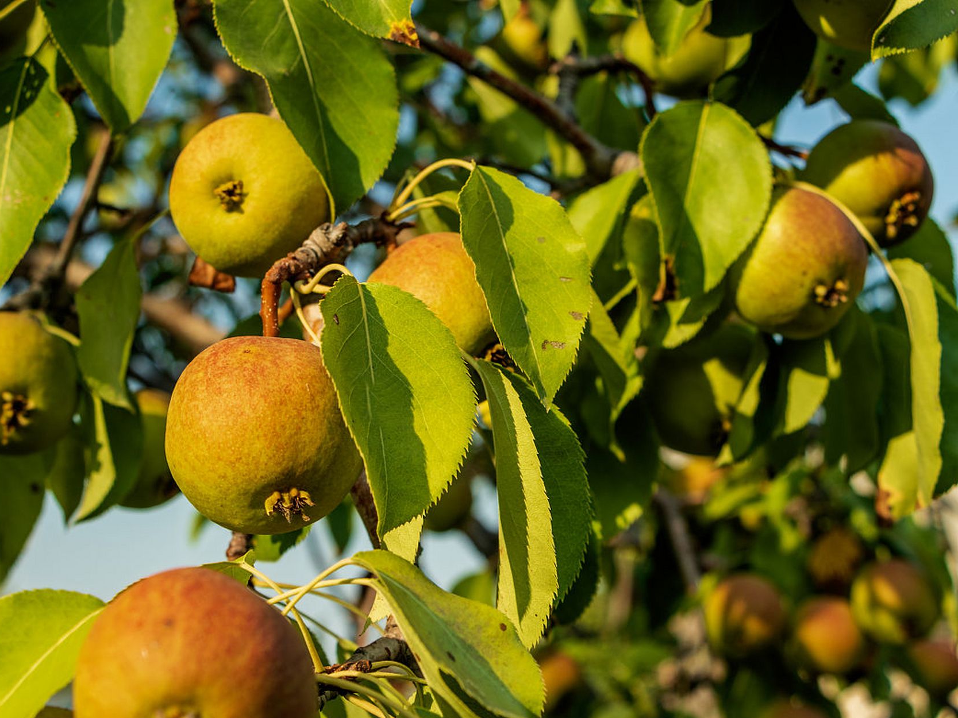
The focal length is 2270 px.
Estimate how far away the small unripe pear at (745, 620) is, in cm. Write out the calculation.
Edges: (703, 612), (786, 612)
Physical size ≈ 3.9 cm
Size in the image = 786 - 703 = 83 px
Depth = focal length * physical size / size in the image = 2270 * 3.9 / 83 = 106.7 cm
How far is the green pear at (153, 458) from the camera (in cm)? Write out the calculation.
Edges: (164, 391), (145, 509)
Physical size ≈ 4.3 cm
Size in the image = sqrt((164 - 145)^2 + (509 - 391)^2) = 120 px
Depth = focal length * physical size / size in the image = 2270 * 4.3 / 120 = 81.3 cm
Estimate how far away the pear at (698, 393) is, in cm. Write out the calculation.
Edges: (730, 320), (692, 455)
Physical size ≈ 4.7 cm
Size in the image = sqrt((730 - 692)^2 + (455 - 320)^2) = 140 px
Depth = focal length * physical size / size in the image = 2270 * 4.7 / 140 = 76.2 cm
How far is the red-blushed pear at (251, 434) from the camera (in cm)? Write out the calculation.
Edges: (263, 336), (263, 534)
Physical size ≈ 5.3 cm
Size in the image = 534 - 336 = 198 px
Depth = focal length * physical size / size in the image = 2270 * 5.3 / 198 = 60.8 cm
